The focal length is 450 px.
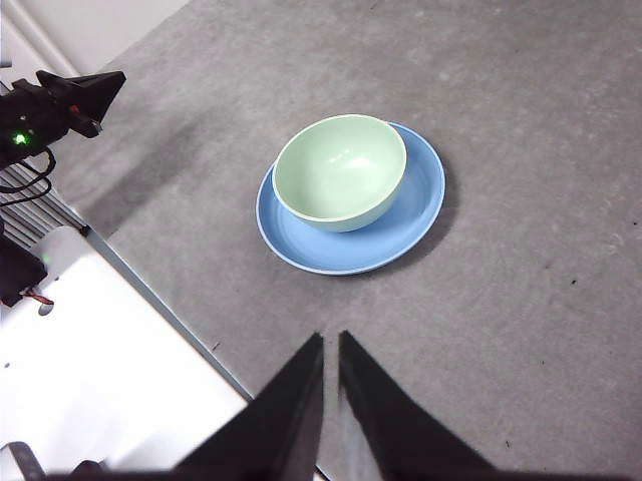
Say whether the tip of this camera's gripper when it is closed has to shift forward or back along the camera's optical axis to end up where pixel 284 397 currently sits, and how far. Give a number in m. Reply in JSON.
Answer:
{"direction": "back", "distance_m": 0.036}

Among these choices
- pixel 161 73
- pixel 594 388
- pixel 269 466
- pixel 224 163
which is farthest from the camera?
pixel 161 73

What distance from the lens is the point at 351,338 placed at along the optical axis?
117 mm

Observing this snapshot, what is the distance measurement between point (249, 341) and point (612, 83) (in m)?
0.469

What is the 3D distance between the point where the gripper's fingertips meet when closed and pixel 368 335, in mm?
293

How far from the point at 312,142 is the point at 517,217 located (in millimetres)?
222

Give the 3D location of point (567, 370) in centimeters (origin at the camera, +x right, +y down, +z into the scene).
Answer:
(18.6, 10.3, 35.6)

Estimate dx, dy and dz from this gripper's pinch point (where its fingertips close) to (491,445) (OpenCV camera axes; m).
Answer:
(0.121, 0.126, 0.219)

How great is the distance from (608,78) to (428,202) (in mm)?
250

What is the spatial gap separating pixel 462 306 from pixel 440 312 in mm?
20

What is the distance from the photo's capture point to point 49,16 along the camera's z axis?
1.220 metres

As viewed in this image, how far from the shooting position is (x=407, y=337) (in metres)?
0.398

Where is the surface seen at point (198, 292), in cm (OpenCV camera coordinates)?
(-13.8, 5.6, 47.9)

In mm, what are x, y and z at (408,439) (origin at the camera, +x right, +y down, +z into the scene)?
(13, 32, 73)

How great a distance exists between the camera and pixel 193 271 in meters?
0.495

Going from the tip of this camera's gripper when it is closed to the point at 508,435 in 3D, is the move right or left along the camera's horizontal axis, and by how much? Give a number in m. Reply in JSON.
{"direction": "right", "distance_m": 0.134}

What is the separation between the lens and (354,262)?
17.36 inches

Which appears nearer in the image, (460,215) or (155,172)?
(460,215)

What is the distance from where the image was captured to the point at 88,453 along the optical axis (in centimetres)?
41.2

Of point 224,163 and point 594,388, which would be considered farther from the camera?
point 224,163

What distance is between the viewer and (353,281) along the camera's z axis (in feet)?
1.447

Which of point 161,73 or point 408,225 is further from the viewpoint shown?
point 161,73

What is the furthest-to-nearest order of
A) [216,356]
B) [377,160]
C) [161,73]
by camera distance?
[161,73]
[377,160]
[216,356]

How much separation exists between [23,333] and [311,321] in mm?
331

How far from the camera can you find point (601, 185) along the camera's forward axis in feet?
1.410

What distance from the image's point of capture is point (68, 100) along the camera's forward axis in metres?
0.484

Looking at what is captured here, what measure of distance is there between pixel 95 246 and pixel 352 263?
0.328m
